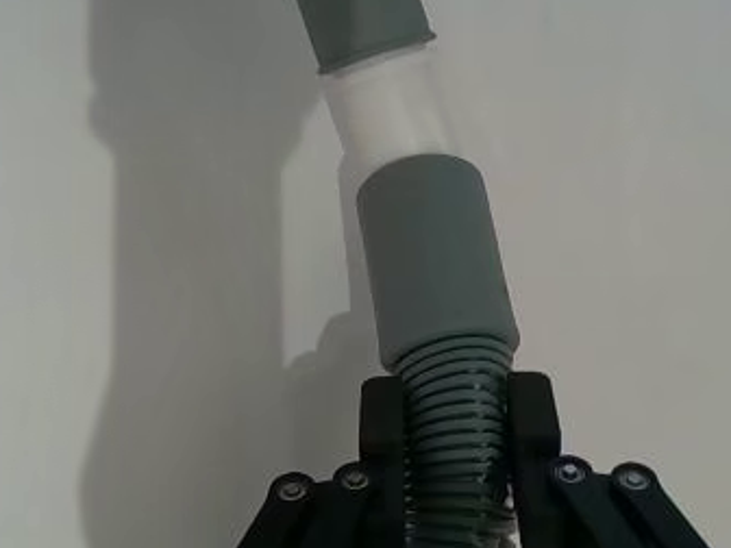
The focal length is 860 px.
> Depth estimate for the plain smooth grey cuff at <431, 246>, please.
16.7 cm
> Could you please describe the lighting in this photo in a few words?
Dim, with soft shadows
> Distance of pixel <118, 244> from camera < 9.7 cm? Return a boolean.
false
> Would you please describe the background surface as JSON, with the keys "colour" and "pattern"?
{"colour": "off-white", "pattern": "plain"}
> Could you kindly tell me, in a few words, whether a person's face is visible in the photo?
No, no face is visible.
> need distance the plain smooth grey cuff at <431, 246> to pixel <98, 264>
9.1 cm
